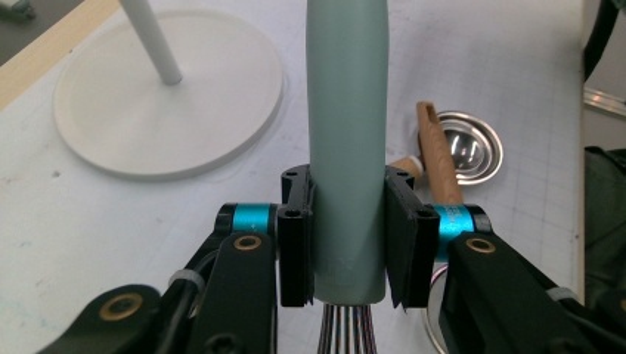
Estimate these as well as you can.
Comparing the spot at pixel (245, 62) with the spot at pixel (269, 272), the nearer to the camera is the spot at pixel (269, 272).
The camera sees the spot at pixel (104, 248) at a depth of 23.6 cm.
Along the optical axis, the spot at pixel (399, 90) is offset behind the spot at pixel (182, 311) by 25.9 cm.
The distance from the camera to the spot at pixel (140, 68) is 30.6 cm.
From where the picture was taken, the spot at pixel (541, 75) is about 33.9 cm away.
The spot at pixel (399, 90) and the spot at pixel (541, 75) sit about 15.9 cm from each other.
In the real scene, the spot at pixel (245, 62) and the spot at pixel (104, 248) are separated by 20.3 cm, point to point.
